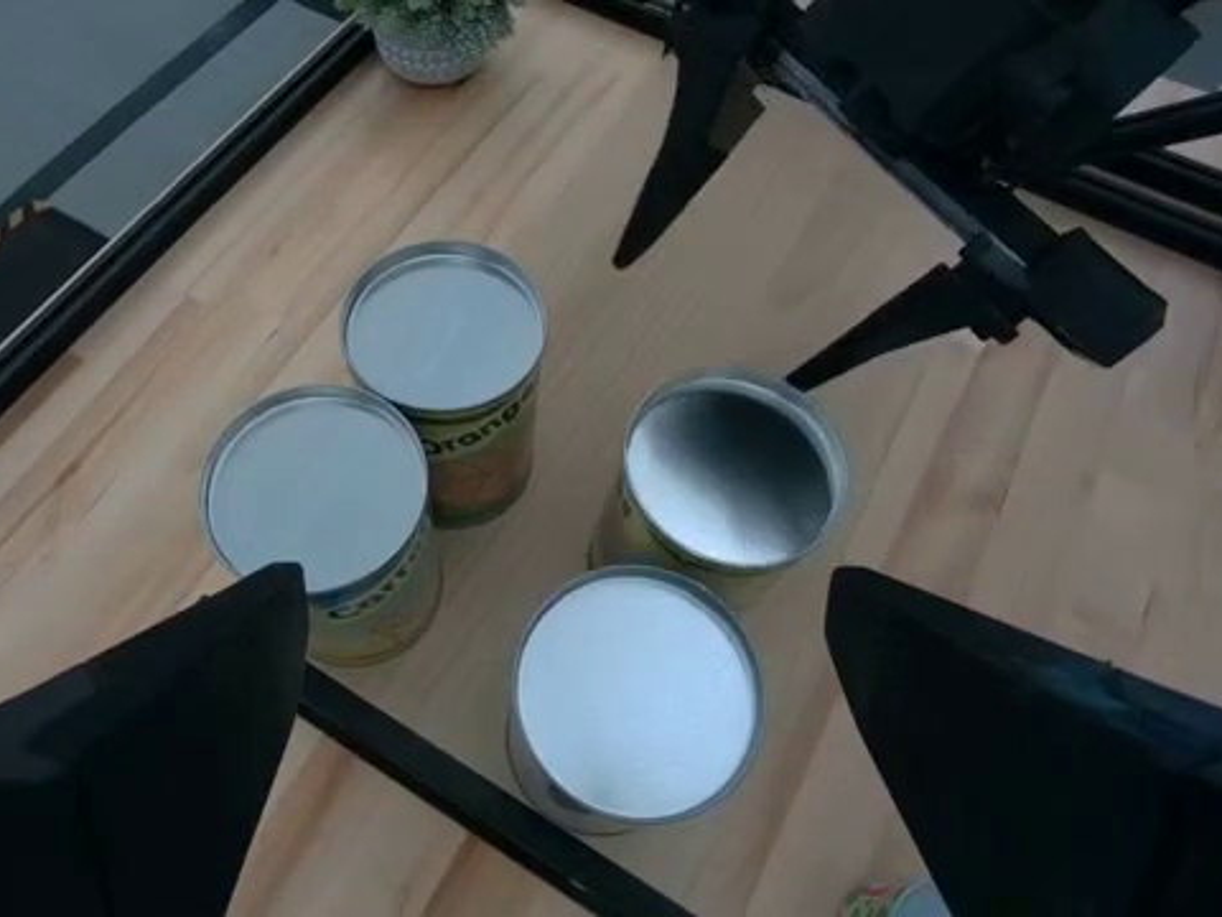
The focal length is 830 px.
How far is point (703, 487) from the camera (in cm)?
25.0
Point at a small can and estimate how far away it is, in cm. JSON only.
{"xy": [441, 309], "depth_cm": 27.7}
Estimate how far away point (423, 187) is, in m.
0.614
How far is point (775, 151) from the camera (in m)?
0.437
